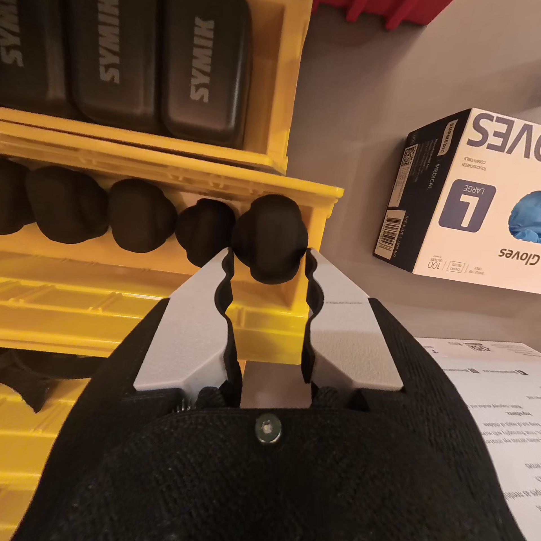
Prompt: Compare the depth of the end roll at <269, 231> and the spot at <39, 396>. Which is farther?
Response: the spot at <39, 396>

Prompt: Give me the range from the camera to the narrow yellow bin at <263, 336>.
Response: 0.155 m

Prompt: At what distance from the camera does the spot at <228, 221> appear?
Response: 0.174 m

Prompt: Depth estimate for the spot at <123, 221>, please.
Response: 0.162 m

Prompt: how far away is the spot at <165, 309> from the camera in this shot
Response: 0.088 m

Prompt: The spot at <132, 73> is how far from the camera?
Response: 0.126 m

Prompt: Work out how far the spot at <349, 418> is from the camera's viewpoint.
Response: 0.052 m

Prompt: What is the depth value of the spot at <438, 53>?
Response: 0.187 m

